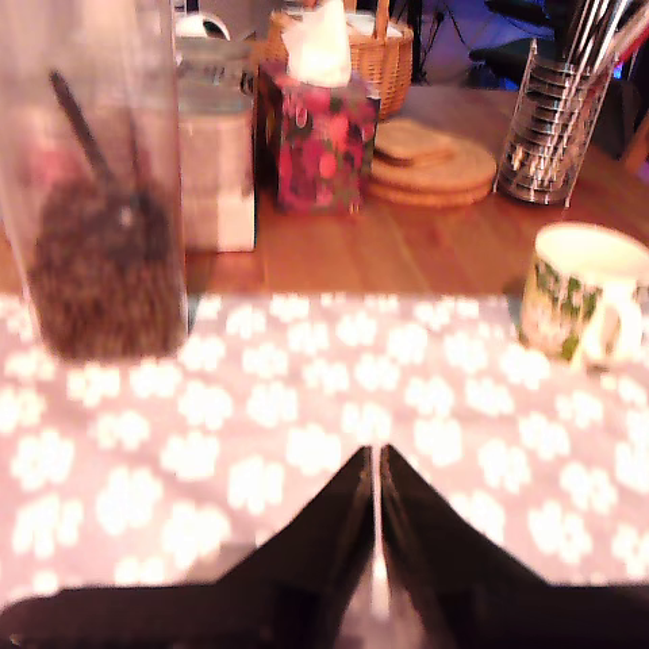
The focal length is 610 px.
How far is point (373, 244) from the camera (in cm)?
58.7
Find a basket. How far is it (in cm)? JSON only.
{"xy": [380, 54], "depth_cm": 81.6}
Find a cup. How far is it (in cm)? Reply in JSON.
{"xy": [591, 256], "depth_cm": 47.1}
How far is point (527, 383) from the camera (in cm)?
42.9
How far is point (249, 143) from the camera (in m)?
0.522
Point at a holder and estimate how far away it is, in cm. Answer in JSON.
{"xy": [560, 95], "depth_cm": 63.5}
